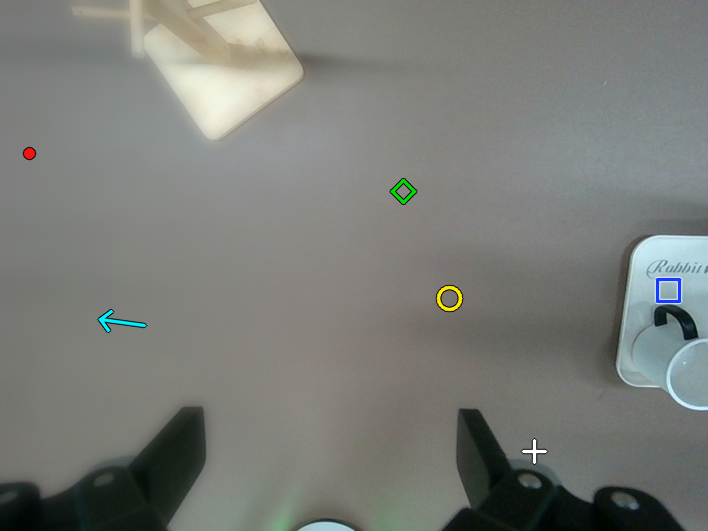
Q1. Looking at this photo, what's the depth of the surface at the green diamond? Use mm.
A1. 591 millimetres

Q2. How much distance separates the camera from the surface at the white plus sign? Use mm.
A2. 652 millimetres

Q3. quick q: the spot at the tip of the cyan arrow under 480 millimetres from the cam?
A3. no

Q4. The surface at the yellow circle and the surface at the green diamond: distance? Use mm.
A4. 165 millimetres

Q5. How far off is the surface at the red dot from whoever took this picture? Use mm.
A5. 602 millimetres

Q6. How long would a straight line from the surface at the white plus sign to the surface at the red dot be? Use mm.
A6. 862 millimetres

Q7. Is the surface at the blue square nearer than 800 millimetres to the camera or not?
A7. yes

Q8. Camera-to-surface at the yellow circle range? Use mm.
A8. 615 millimetres

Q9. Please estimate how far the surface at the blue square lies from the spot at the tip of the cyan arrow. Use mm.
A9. 829 millimetres

